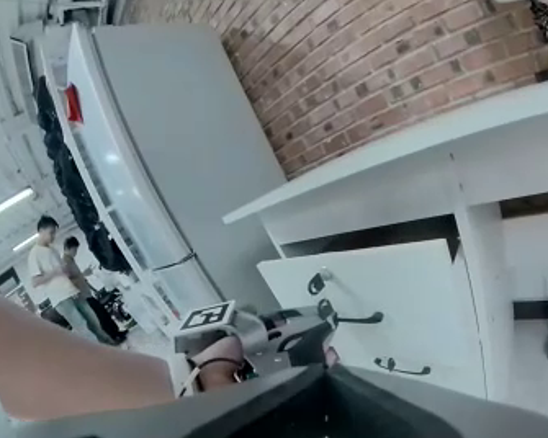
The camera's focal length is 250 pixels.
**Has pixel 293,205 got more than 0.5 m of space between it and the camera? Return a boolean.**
false

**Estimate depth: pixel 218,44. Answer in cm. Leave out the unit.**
93.7

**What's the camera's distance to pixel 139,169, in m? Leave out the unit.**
0.685

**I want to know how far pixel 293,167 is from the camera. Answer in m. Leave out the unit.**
1.068

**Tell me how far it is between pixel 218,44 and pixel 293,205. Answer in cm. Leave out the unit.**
93.5

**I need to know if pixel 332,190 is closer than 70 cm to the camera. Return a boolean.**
true

